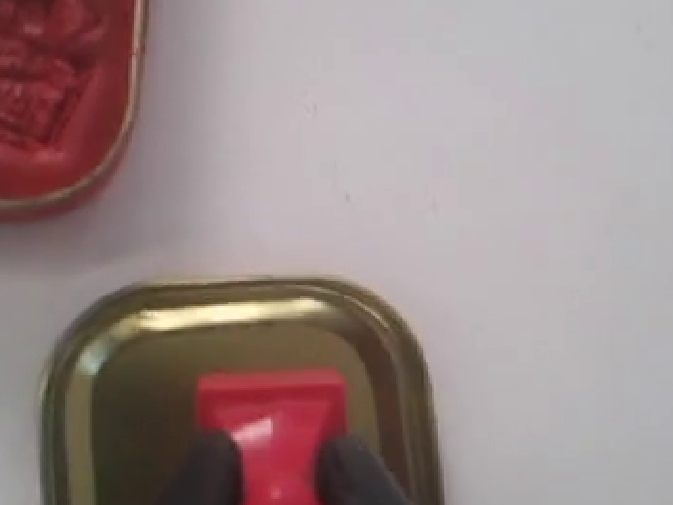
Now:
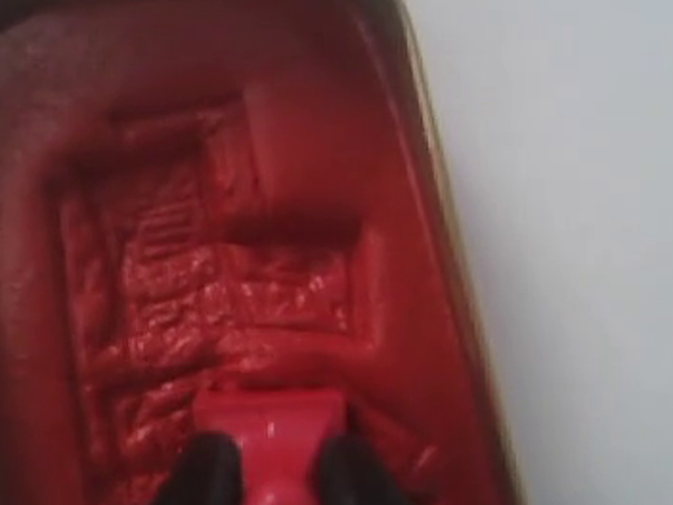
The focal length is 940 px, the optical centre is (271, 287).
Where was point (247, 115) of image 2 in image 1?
out of view
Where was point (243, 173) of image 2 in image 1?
out of view
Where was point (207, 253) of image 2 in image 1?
out of view
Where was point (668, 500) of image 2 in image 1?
[244, 151]
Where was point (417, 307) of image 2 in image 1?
out of view
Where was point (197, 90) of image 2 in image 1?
out of view
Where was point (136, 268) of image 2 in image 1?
out of view
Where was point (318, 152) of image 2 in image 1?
out of view
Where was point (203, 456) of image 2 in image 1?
on the gripper
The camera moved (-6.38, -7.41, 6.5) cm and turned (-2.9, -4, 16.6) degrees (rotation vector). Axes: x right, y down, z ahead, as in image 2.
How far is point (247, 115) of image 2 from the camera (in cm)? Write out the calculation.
Match in image 1: out of view, so can't triangulate
Depth: about 13.4 cm
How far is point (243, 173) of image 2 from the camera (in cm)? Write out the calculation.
Match in image 1: out of view, so can't triangulate
Depth: about 13.2 cm
